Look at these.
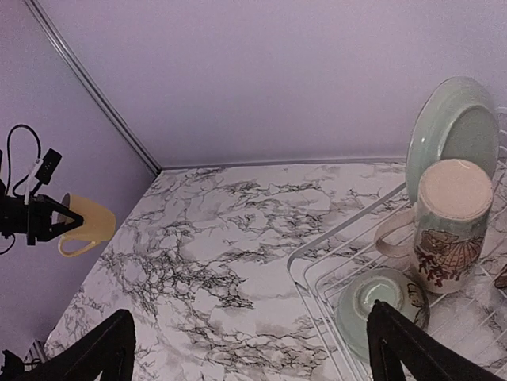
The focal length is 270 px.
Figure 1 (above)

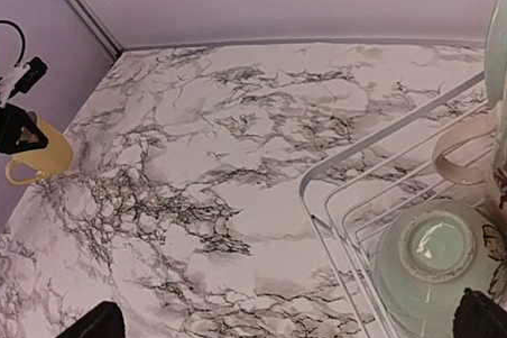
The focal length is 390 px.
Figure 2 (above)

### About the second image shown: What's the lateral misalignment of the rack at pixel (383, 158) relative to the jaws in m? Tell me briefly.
0.106m right, roughly.

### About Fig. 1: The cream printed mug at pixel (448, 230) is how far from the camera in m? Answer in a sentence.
It's roughly 0.187m from the lens.

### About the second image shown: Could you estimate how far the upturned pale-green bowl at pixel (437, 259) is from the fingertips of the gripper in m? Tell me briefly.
approx 0.178m

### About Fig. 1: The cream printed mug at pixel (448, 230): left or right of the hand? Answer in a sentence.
I'd say right.

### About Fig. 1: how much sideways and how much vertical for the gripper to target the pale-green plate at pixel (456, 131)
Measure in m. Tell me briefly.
0.232m right and 0.041m up, roughly.

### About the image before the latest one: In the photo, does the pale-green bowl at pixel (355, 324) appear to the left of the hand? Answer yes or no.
No.

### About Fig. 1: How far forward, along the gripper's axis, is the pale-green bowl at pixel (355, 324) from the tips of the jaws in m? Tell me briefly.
About 0.094m along the axis.

